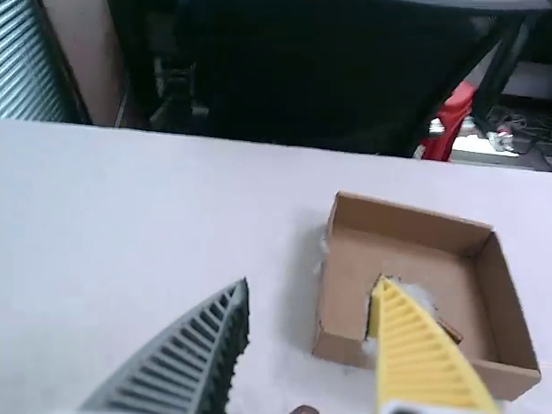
[request] Now find how far the spot at pixel 281,111 is from the spot at pixel 212,367. Report lengths in millimetres. Reply in plain English.
[reply] Approximately 616 mm.
[request] How far does the spot at pixel 126,120 lie from the point of view of this shot (millimetres)? Reply in plain English.
[reply] Close to 1250 mm.
[request] Who's farther from the camera here, the spot at pixel 281,111 or the spot at pixel 312,170? Reply in plain English.
[reply] The spot at pixel 281,111 is farther.
[request] Which one's nearer, the spot at pixel 212,367 or the spot at pixel 395,80? Reply in plain English.
[reply] The spot at pixel 212,367, it seems.
[request] how far the spot at pixel 269,51 from the spot at pixel 312,170
Report lengths in millimetres. Reply in plain English.
[reply] Somewhere around 211 mm.
[request] What's the spatial distance between the spot at pixel 126,120 and the spot at pixel 395,80 (millimetres)? Reply in plain English.
[reply] Close to 887 mm.
